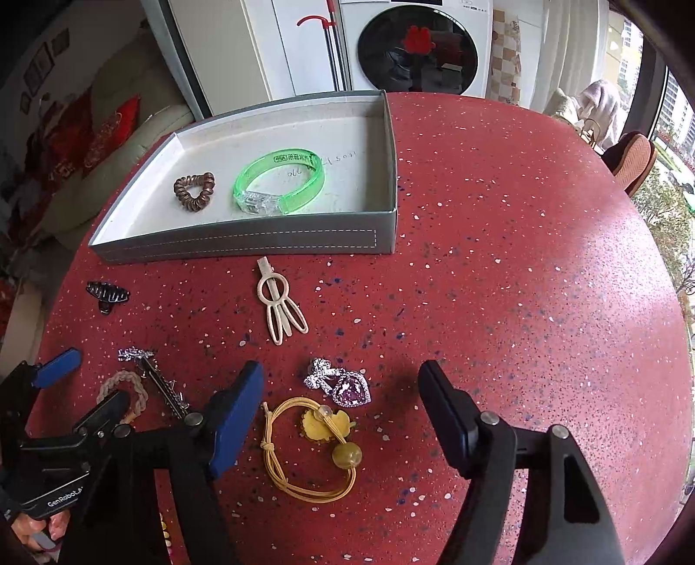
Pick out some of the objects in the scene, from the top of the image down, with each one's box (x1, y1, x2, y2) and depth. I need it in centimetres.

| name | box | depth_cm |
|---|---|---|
| gray cardboard box | [89, 91, 397, 263] | 19.9 |
| green plastic bracelet | [233, 149, 325, 216] | 18.2 |
| brown spiral hair tie | [173, 172, 215, 212] | 19.5 |
| beige hair clip | [257, 256, 308, 345] | 14.8 |
| yellow hair tie | [260, 397, 362, 503] | 10.4 |

